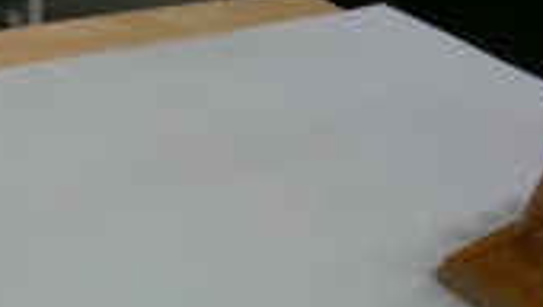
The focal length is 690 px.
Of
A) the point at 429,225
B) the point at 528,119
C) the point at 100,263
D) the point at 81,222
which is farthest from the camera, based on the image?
the point at 528,119

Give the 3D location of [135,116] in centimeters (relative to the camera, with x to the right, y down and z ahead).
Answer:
(-8.1, -2.2, 41.1)

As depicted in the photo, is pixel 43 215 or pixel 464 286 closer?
pixel 43 215

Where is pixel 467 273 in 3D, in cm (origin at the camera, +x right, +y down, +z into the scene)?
(8.7, 5.5, 33.1)

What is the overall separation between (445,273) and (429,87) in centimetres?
23.0

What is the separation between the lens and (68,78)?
434 mm

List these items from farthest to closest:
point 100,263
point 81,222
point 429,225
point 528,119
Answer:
point 528,119 → point 429,225 → point 81,222 → point 100,263

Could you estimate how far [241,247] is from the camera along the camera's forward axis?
329mm

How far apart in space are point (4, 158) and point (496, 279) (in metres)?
0.244

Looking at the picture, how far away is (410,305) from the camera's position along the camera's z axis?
322 mm

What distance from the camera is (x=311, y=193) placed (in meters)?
0.384

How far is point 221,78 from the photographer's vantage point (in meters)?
0.482

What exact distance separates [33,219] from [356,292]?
15.2 centimetres

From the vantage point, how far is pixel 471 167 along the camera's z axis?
451 mm

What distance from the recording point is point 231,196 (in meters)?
0.364

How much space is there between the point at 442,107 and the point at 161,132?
0.216 m

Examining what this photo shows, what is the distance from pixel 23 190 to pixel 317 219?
5.90 inches

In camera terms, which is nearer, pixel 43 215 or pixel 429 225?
pixel 43 215

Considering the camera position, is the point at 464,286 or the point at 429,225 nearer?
the point at 464,286

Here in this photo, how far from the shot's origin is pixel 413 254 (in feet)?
1.172

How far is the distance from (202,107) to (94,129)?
0.078 m

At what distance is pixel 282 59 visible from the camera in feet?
1.746

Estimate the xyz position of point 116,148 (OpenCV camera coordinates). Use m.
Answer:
(-0.085, -0.003, 0.376)
